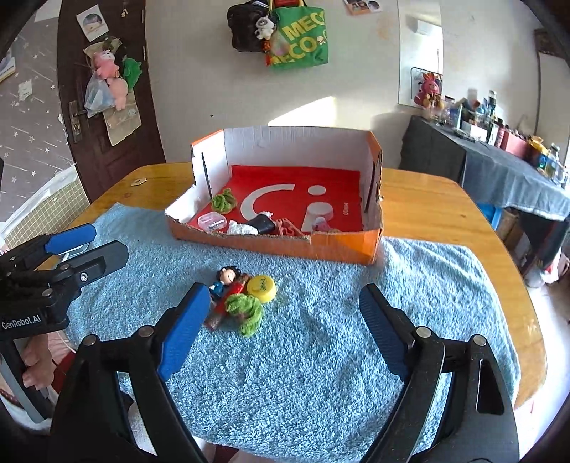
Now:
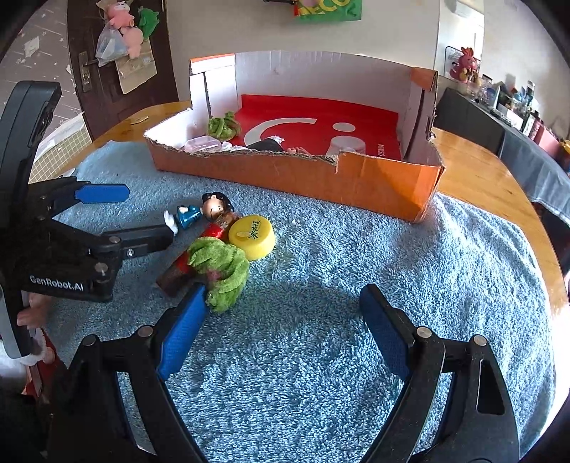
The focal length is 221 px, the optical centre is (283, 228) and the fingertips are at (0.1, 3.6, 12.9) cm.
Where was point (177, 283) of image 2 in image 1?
[218, 322]
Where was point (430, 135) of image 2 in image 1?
[378, 198]
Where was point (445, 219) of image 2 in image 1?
[391, 259]
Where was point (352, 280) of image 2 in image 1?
[326, 308]
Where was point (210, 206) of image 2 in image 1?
[227, 274]
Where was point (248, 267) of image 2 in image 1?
[262, 308]
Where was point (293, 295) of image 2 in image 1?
[292, 321]
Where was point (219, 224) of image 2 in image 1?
[241, 282]
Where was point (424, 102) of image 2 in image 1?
[375, 170]
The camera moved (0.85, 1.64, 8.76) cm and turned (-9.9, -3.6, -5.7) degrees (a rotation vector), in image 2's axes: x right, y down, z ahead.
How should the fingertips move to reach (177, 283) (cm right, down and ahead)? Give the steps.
Match in image 1: (218, 322)
Lens distortion: large, but it mostly cancels out here
Without the rotation = (218, 322) rotated by (9.9, 3.6, 5.7) degrees = (229, 273)
Parallax in x = 229 - 177 = 52 px
Pixels from centre = 229 - 283 = -54 px
Depth = (focal length * move right - pixels from centre * move ahead) / parallax = (221 * 0.85 - (-54) * 8.76) / 52 = (187.85 - (-473.04)) / 52 = 660.89 / 52 = 12.7 cm
Right of the camera ~ -6.8 cm
Down from the camera ~ 3.6 cm
Offset = (right, down, depth) - fingertips = (-6.8, 3.6, 12.7) - (0.1, 3.6, 12.9) = (-6.9, 0.0, -0.2) cm
Between the fingers? no
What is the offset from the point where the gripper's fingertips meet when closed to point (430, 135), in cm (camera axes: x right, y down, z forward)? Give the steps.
Match in image 1: (378, 198)
Lens distortion: too large to triangulate
Depth ~ 15.4 cm
Right of the camera ~ 13.3 cm
Down from the camera ~ -8.4 cm
Offset = (right, down, depth) - fingertips = (13.3, -8.4, 15.4) - (0.1, 3.6, 12.9) = (13.2, -12.0, 2.5) cm
Between the fingers? no
